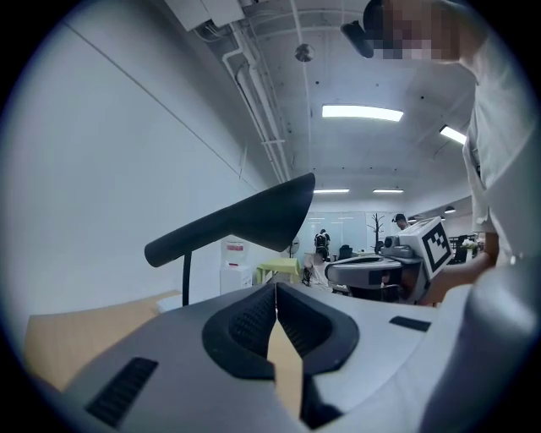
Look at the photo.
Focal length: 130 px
Checking the surface at (387, 232) against the surface at (281, 103), the one with less depth is the surface at (281, 103).
The real-world distance between the surface at (218, 154) and the surface at (387, 232) is approximately 611 centimeters.
The distance from the surface at (211, 109) to the surface at (179, 269) is 177 centimeters.
The surface at (297, 250) sits 498 centimeters from the camera.
Relative to the camera, the surface at (218, 154) sits at a depth of 139 centimeters.
